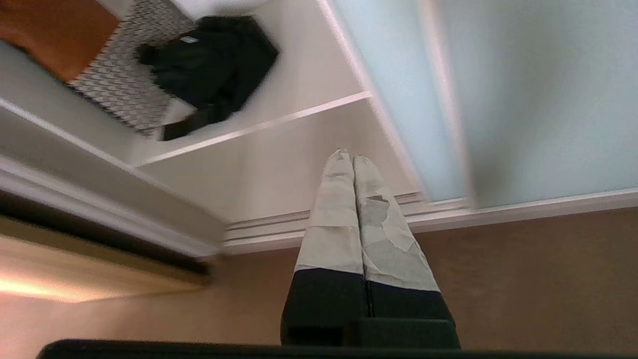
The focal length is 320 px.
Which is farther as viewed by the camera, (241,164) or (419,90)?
(241,164)

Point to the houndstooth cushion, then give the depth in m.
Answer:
(127, 89), 0.858 m

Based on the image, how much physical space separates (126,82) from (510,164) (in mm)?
958

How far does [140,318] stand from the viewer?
137.3 cm

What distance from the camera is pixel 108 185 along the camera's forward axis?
2.913ft

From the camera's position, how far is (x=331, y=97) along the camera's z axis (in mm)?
663

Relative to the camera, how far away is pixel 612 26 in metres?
0.394

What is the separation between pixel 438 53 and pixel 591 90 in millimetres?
261

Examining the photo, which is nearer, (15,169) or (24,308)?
(15,169)

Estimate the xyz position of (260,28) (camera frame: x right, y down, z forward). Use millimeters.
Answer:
(-147, -358, 759)

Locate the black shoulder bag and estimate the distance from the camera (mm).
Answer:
[209, 65], 805 mm

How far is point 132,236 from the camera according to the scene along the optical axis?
41.56 inches

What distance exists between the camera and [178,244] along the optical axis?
1.131 meters

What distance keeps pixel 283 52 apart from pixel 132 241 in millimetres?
791

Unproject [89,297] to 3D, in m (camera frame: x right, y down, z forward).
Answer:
(-1.098, 0.550, 1.502)

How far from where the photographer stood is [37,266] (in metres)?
0.985

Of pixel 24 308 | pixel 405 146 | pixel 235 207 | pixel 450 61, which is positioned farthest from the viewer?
pixel 24 308

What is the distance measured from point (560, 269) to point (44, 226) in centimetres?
139.0

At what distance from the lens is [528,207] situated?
2.779 ft
